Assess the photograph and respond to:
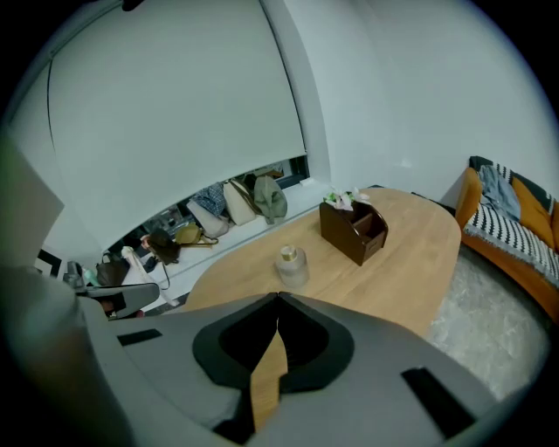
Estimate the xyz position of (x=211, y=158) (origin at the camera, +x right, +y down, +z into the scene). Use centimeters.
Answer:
(-39.9, -39.3, 68.7)

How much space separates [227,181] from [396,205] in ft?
2.93

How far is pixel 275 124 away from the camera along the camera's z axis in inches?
29.82

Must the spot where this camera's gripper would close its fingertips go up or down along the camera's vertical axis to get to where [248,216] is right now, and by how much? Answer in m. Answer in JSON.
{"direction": "up", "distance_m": 0.101}

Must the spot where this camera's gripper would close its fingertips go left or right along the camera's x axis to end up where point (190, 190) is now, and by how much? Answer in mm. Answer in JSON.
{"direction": "left", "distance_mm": 529}

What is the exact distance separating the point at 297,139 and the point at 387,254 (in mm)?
924

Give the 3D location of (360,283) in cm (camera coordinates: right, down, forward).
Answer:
(17.6, 12.8, 24.8)

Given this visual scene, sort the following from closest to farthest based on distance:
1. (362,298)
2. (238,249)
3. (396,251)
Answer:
(362,298) → (396,251) → (238,249)

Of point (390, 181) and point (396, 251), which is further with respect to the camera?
point (390, 181)

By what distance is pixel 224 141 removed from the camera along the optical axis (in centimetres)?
68.0

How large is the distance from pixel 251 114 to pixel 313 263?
2.926 feet

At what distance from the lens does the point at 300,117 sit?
79.5cm

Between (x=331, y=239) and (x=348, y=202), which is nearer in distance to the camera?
(x=348, y=202)

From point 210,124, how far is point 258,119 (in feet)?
0.99

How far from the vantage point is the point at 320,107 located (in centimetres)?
63.0

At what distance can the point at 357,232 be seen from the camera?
0.25 metres

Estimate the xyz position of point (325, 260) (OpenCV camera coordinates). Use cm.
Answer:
(11.9, 9.3, 32.6)

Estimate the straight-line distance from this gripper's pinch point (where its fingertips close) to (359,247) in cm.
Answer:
24.0

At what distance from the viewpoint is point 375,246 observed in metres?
0.28

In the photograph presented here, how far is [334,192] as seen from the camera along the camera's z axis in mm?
315

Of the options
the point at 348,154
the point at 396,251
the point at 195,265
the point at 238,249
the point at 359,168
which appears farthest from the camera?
the point at 359,168

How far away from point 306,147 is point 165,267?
125.2 cm

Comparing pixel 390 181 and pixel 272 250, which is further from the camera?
pixel 390 181

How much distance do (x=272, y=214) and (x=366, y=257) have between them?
1.613 feet

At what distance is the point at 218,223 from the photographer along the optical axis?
66.9 cm

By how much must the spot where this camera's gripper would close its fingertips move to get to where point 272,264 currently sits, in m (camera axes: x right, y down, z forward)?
(-0.011, 0.057, 0.253)

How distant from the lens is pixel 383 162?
105.5 centimetres
